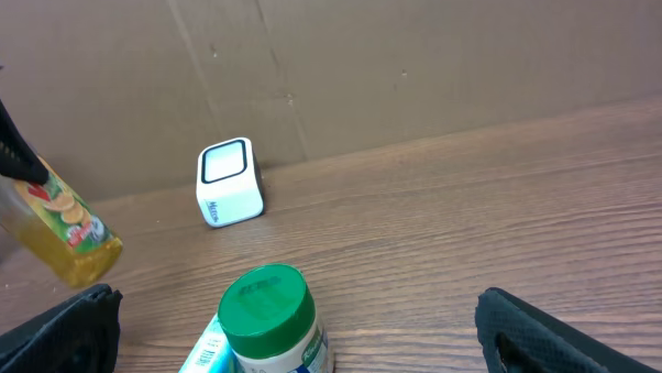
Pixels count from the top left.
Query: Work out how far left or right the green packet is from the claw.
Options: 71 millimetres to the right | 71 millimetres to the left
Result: 71 millimetres to the left
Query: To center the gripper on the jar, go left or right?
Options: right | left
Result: left
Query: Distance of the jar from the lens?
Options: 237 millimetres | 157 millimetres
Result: 237 millimetres
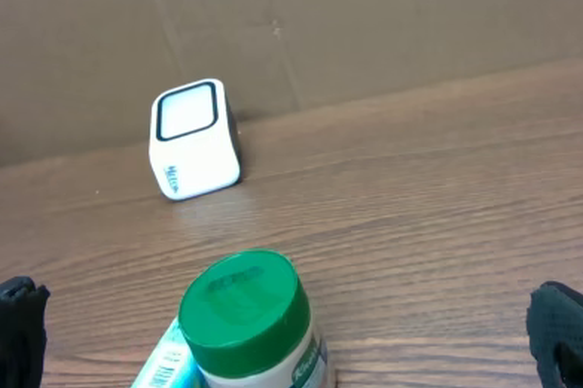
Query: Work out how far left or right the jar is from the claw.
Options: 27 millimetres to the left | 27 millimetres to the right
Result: 27 millimetres to the left
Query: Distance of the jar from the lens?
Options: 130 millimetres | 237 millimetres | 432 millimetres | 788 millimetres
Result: 237 millimetres
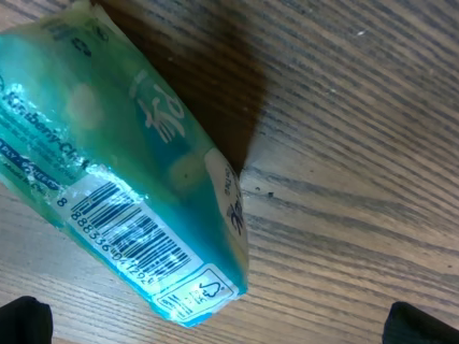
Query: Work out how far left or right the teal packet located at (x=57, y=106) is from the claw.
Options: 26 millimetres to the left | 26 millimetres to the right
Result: 26 millimetres to the left
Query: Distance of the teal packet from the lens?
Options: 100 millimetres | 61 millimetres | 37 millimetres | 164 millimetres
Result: 61 millimetres
